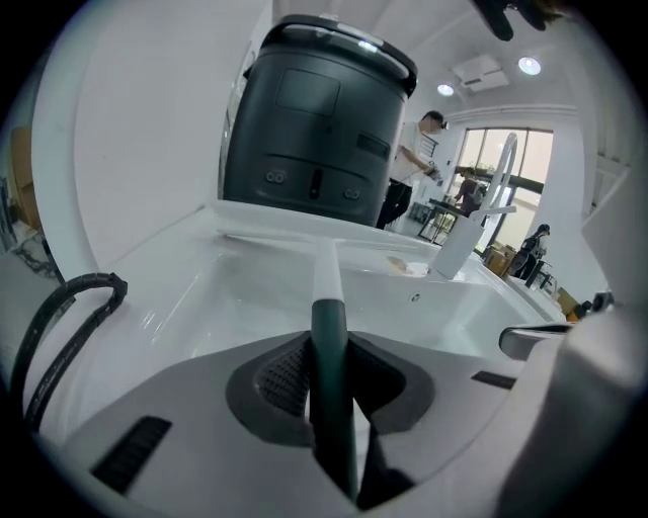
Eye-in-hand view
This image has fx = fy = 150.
Depth order question: does the dark green handle located at x=326, y=304 come after the dark bin located at x=314, y=132 going away from the camera? Format: JSON -> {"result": false}
Depth order question: does the surface at x=259, y=244 come after the surface at x=322, y=208 going away from the camera? Format: JSON -> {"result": false}
Depth order question: does the surface at x=404, y=274 come after the surface at x=229, y=286 going away from the camera? Format: JSON -> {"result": true}
Depth order question: does the surface at x=446, y=158 come after the surface at x=354, y=255 going away from the camera? Format: JSON -> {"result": true}
Tell me the distance from the camera to the surface at x=378, y=306. In centimetres, please. Format: JSON -> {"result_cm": 21.7}
Measure the dark green handle located at x=326, y=304 to the dark bin located at x=314, y=132, straight line. In centimetres, please. Format: JSON -> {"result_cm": 43.1}
